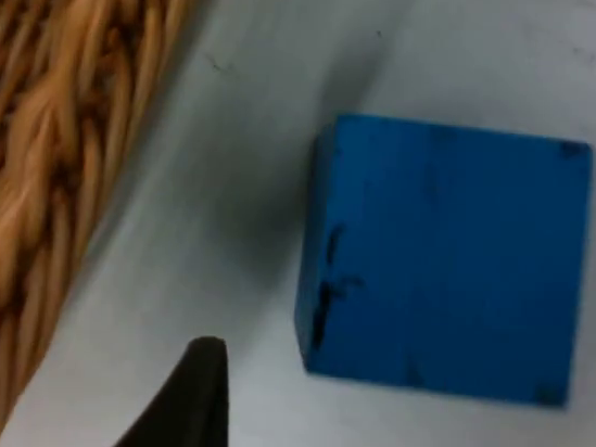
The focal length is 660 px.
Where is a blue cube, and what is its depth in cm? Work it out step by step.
Location: (444, 243)
Endpoints: (427, 389), (459, 127)
Span in the image = sqrt((459 - 427)^2 + (389 - 127)^2) = 264 px
Real span: about 5.0 cm
Distance from the camera = focal length * real span / span in the image = 660 * 5.0 / 264 = 12.5 cm
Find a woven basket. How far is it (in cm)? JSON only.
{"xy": [43, 26], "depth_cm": 16.6}
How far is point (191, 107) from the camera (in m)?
0.177
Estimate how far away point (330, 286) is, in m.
0.126
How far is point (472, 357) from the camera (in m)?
0.125
